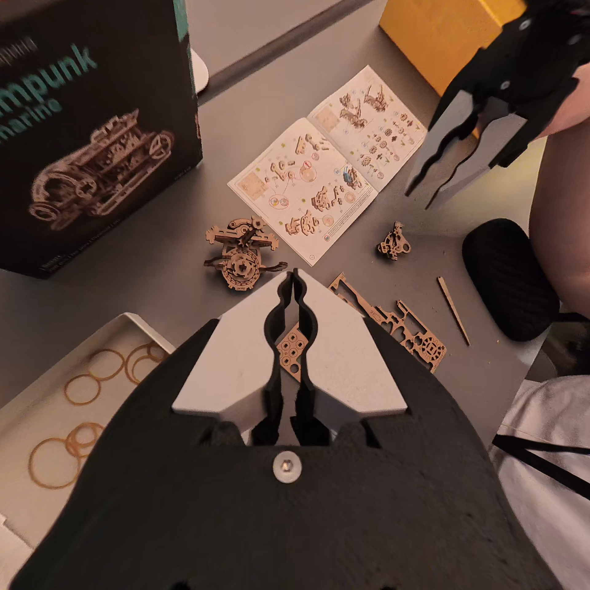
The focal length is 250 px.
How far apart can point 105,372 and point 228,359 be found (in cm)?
22.6

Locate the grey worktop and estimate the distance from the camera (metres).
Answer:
(143, 287), 0.253 metres

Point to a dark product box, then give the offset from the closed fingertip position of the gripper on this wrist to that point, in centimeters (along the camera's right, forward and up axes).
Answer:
[96, 127], offset (-12.8, 0.7, 9.3)

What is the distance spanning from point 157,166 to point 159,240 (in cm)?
7.2

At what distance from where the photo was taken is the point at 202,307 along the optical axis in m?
0.266

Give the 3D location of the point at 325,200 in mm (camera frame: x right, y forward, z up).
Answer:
(40, 320, 123)

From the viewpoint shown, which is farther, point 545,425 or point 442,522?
point 545,425

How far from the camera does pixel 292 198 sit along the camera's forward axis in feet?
1.020

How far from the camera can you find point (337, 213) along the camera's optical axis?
12.70 inches

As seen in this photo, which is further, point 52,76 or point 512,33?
point 512,33

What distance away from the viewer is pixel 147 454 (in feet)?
0.184

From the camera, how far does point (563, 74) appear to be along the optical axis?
0.198 metres

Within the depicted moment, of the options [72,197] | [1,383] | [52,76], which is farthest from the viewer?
[1,383]

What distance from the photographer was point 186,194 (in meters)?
0.278

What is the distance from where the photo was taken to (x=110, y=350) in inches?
9.29

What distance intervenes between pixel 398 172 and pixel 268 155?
0.632 ft

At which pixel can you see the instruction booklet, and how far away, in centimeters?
(319, 166), 32.0 centimeters

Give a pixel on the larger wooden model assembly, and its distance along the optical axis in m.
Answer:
(242,255), 0.267 m

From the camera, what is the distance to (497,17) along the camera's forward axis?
42.6 centimetres

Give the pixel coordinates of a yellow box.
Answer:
(437,41)

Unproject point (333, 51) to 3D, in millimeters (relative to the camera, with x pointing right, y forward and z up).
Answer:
(57, 364, 358)

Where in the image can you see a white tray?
(127, 322)

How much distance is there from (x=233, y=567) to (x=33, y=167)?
217 mm
